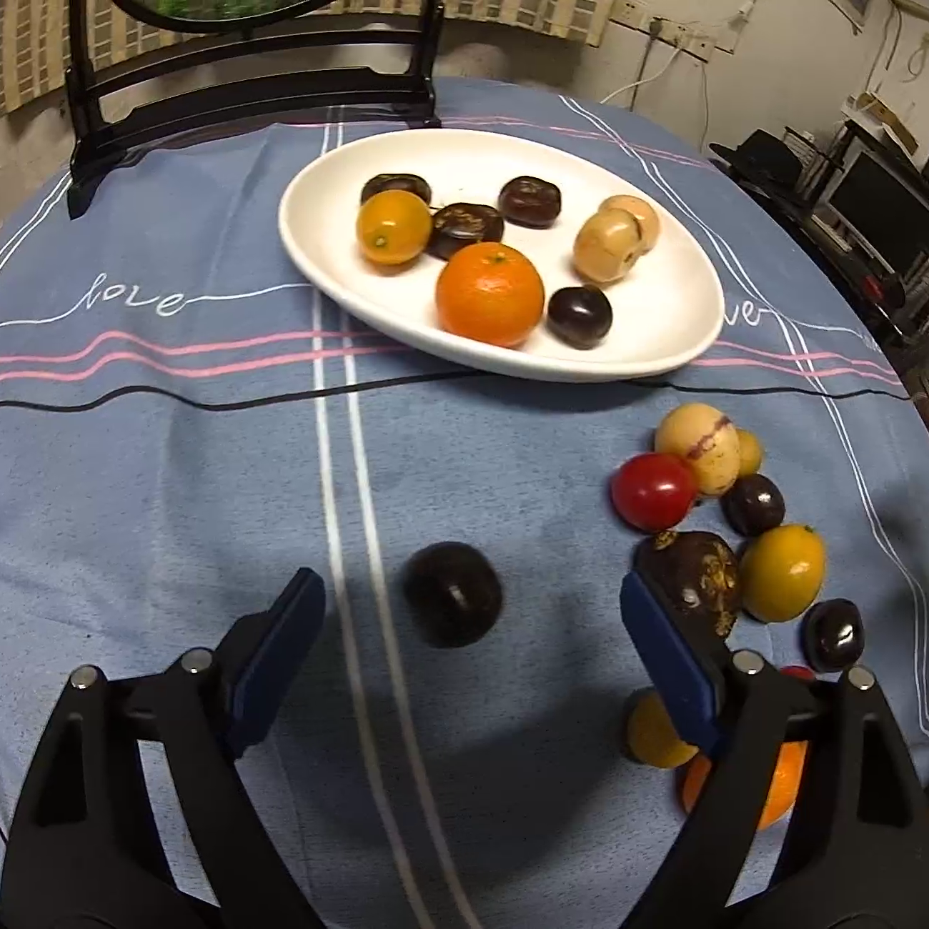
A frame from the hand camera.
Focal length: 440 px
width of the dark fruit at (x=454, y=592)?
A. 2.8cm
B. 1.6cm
A. 2.8cm
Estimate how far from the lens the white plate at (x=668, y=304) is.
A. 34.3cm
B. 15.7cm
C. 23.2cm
C. 23.2cm
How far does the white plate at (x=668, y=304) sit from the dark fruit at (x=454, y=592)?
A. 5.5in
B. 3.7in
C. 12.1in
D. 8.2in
D. 8.2in
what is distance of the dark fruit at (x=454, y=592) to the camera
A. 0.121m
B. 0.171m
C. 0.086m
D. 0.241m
A. 0.121m
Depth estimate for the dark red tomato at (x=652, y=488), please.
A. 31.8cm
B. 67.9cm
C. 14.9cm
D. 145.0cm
C. 14.9cm
